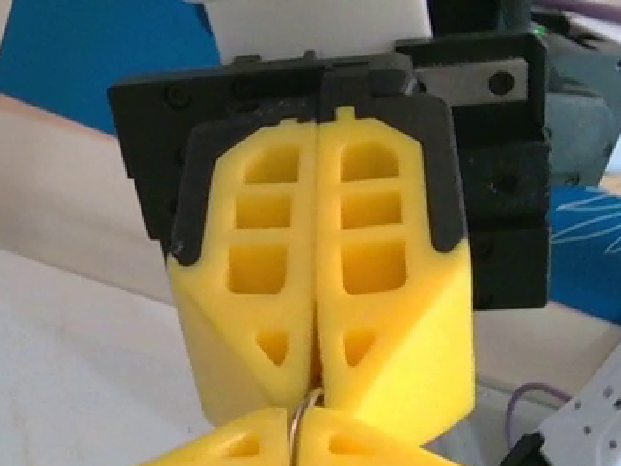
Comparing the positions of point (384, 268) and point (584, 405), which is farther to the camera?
point (584, 405)

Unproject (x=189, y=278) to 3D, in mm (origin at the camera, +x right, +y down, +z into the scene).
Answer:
(-20, 7, 115)

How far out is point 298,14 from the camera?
15.9cm

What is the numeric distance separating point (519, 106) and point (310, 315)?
0.275 ft

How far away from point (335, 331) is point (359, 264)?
0.047 ft

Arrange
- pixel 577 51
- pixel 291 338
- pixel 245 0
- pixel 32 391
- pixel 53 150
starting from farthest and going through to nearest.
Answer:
1. pixel 53 150
2. pixel 32 391
3. pixel 577 51
4. pixel 245 0
5. pixel 291 338

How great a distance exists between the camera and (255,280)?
11.8 centimetres

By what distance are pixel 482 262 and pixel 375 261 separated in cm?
6.4

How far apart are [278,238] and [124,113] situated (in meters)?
0.061

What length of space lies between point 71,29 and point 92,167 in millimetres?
143

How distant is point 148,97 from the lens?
15.4 centimetres

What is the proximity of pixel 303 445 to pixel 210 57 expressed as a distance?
62.3cm

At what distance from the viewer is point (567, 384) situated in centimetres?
88.4

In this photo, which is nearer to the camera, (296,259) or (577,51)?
(296,259)

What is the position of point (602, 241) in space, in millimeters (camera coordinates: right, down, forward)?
(330, 9, 796)

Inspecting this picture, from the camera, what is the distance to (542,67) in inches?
6.19

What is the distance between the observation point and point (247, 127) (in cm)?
13.8

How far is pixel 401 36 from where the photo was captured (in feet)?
0.535

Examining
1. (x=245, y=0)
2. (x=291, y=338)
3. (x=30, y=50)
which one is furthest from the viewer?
(x=30, y=50)

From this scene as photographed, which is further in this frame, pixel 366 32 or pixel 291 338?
pixel 366 32

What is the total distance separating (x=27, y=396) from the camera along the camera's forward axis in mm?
533

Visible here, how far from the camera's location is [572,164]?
0.254 m

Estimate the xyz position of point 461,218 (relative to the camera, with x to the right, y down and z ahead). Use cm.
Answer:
(2.5, -0.2, 11.4)
